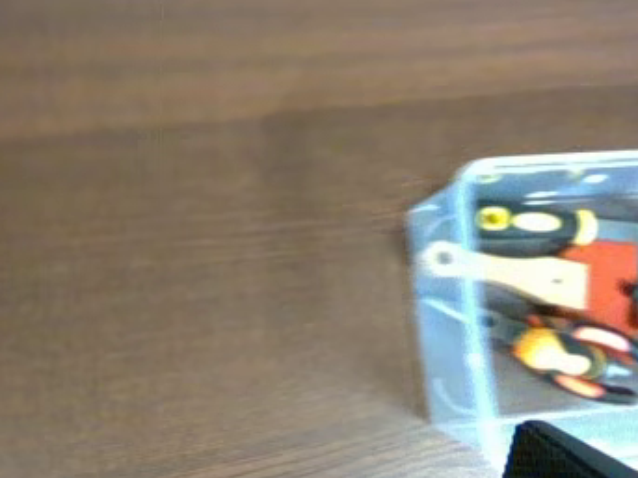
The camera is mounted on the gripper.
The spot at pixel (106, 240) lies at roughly 40.2 cm from the camera.
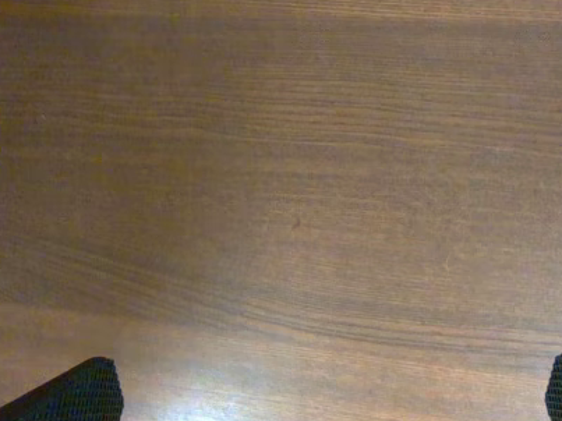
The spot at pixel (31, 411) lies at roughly 7.4 cm from the camera.
